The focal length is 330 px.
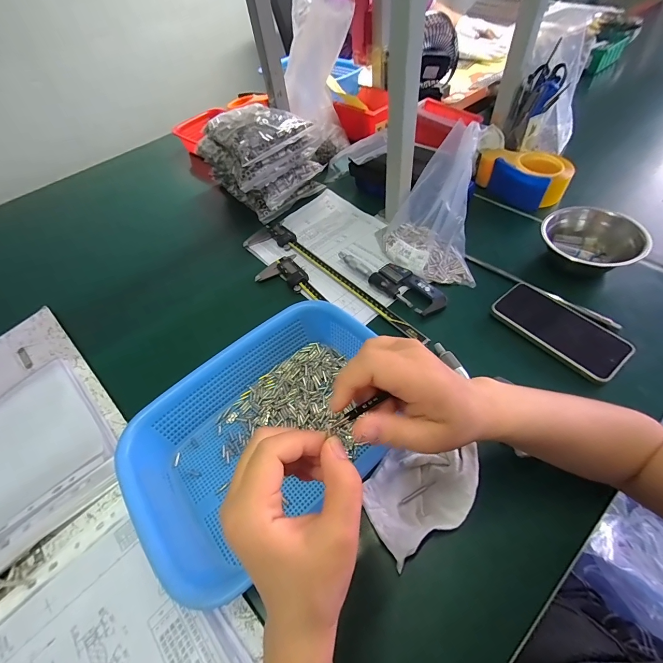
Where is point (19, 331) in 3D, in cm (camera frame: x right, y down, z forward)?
(-50.3, 0.0, 53.4)

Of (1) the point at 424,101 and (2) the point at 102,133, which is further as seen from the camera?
(2) the point at 102,133

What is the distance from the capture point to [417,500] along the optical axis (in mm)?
335

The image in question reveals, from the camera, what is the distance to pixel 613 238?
477mm

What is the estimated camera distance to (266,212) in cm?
63.7

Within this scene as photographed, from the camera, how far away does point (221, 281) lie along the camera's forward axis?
114.1cm

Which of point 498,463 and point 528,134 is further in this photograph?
point 528,134

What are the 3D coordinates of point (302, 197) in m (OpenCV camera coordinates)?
(-0.058, -0.268, 0.661)

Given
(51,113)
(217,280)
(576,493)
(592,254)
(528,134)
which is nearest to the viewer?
(576,493)

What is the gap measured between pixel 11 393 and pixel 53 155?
6.316ft

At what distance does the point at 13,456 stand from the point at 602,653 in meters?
0.71

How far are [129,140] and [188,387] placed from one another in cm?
227.1

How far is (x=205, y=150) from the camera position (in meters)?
0.65

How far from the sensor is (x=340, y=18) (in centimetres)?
57.5

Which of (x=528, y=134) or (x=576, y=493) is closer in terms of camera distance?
(x=576, y=493)

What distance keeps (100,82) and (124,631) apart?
2.40 m

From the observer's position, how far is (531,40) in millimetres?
516

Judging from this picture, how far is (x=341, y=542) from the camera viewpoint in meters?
0.17

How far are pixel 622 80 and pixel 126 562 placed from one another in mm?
1537

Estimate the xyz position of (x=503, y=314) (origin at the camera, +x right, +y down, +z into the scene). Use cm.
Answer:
(22.9, -2.2, 44.1)

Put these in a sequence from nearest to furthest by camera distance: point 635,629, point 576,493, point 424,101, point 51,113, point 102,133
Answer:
point 576,493, point 635,629, point 424,101, point 51,113, point 102,133

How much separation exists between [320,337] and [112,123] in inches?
88.89

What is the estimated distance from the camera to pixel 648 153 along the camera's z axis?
101.6cm
